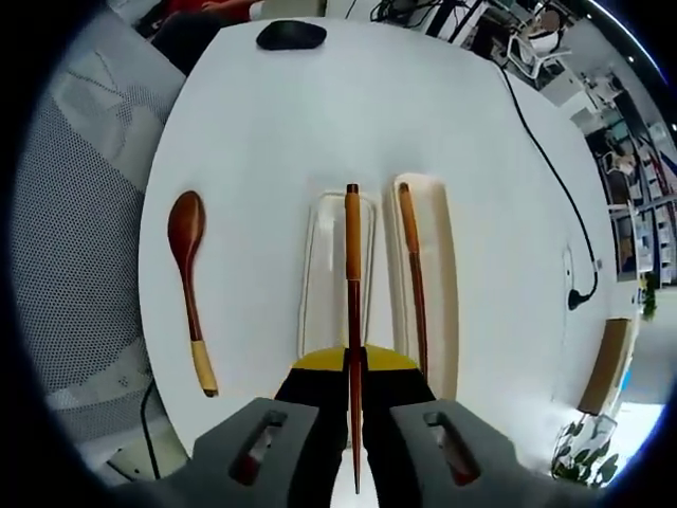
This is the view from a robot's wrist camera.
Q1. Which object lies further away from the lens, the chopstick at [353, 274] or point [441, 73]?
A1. point [441, 73]

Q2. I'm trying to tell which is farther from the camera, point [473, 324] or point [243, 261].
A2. point [473, 324]

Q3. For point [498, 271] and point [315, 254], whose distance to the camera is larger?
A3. point [498, 271]

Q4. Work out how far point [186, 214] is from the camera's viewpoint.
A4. around 15.1 cm

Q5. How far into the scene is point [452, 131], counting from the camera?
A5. around 22.8 cm

